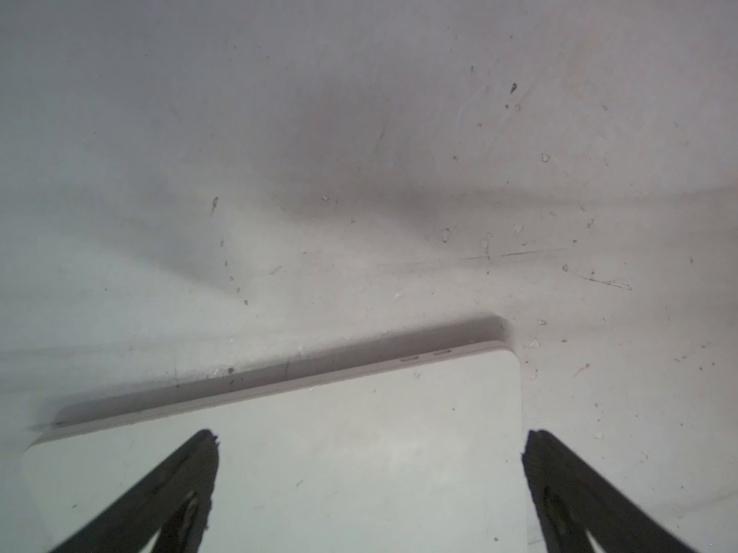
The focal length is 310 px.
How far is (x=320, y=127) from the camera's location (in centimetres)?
12.1

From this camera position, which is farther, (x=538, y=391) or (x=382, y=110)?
(x=538, y=391)

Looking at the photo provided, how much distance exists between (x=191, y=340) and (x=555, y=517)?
0.140 m

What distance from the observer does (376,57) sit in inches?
4.61

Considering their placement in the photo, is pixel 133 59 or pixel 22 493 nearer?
pixel 133 59

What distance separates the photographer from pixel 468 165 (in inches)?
5.04

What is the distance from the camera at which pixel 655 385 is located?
6.35 inches

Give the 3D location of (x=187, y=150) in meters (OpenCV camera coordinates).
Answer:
(-0.068, -0.045, 0.119)

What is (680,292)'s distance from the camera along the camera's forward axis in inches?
5.91

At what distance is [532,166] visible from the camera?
131 mm

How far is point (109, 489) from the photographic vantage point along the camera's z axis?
5.40 inches

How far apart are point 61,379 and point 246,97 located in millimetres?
133

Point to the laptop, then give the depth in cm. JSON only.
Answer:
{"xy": [325, 455], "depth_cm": 14.1}

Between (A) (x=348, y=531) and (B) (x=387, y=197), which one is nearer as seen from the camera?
(B) (x=387, y=197)

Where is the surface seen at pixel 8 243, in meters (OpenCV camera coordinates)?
(-0.136, -0.012, 0.120)

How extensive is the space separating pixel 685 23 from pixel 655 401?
168 mm

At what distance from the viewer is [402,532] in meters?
0.156

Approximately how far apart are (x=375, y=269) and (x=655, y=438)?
18.3cm
